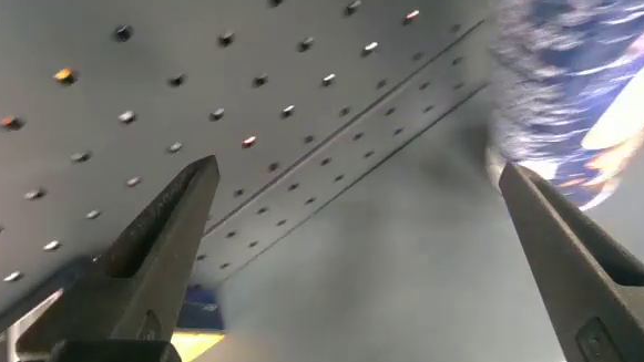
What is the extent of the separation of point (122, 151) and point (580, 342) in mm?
159

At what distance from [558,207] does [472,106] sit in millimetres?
161

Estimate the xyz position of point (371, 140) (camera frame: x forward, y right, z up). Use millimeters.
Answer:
(223, 31, 25)

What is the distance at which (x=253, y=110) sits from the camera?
0.527ft

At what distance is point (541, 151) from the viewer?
0.507 feet

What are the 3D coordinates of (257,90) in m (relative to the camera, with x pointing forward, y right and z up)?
(0.155, -0.027, 0.038)

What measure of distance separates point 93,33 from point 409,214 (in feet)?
0.603

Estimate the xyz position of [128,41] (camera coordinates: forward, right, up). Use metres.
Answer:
(0.116, -0.061, 0.044)

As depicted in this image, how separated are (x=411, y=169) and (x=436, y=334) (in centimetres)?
10.3

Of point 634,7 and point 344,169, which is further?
point 344,169

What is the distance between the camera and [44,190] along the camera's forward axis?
0.448 ft

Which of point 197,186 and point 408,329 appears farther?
point 408,329

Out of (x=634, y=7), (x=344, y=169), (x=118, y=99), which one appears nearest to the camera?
(x=634, y=7)

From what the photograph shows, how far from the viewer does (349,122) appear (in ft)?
0.659

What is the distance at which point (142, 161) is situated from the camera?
150 millimetres

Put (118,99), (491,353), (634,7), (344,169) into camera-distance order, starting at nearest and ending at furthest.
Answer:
(634,7) < (118,99) < (491,353) < (344,169)

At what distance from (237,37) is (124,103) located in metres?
0.046

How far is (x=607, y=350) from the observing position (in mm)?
75

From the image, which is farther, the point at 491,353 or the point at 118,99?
the point at 491,353

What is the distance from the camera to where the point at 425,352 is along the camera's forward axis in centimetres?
19.3

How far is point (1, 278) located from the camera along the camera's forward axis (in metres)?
0.154

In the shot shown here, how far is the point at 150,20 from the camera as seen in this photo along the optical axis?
0.115 meters
